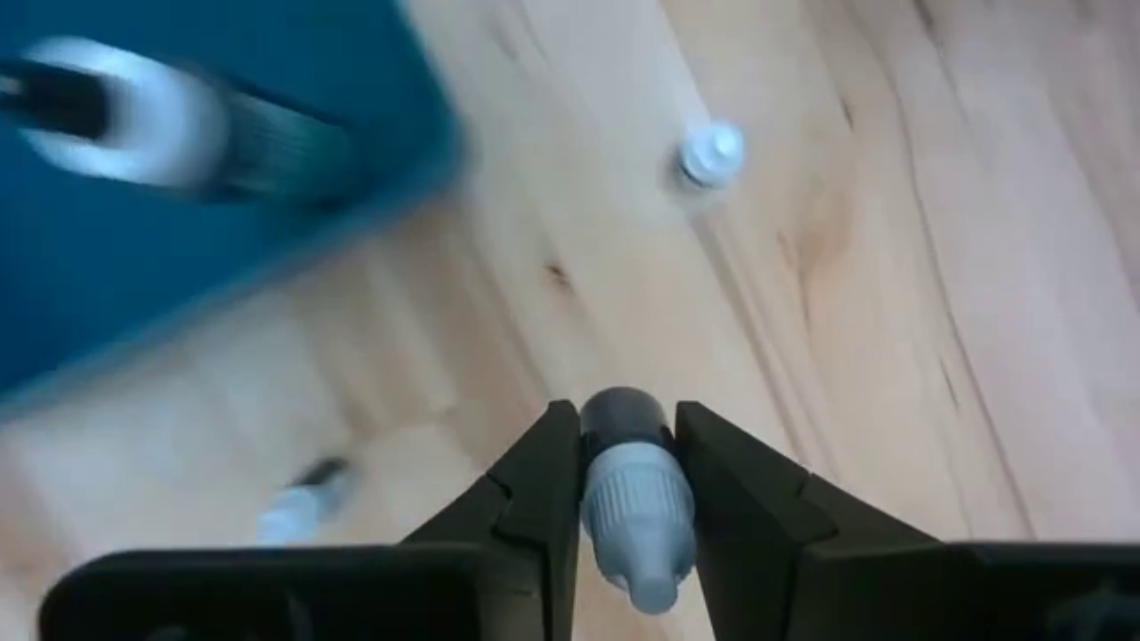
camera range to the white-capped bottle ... 8 cm
